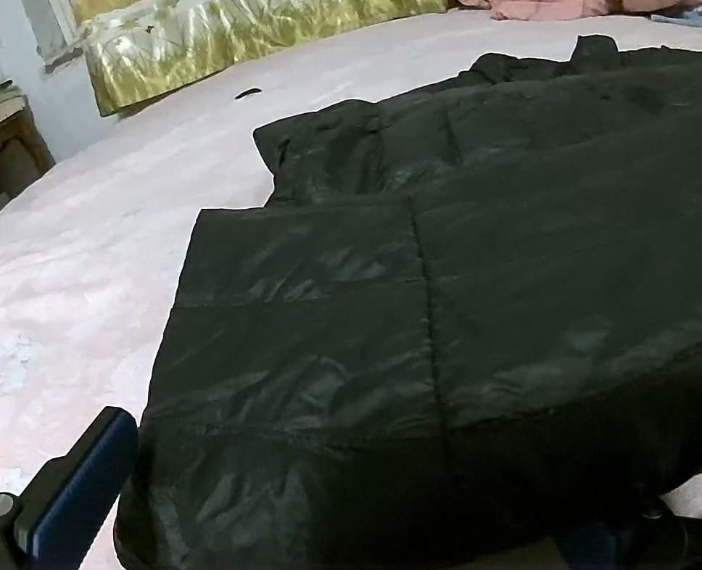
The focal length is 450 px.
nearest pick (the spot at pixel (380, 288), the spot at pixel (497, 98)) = the spot at pixel (380, 288)
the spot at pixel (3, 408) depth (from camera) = 202 mm
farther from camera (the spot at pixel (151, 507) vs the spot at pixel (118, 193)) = the spot at pixel (118, 193)
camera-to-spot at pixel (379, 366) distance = 108 mm
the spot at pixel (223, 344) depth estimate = 131 mm
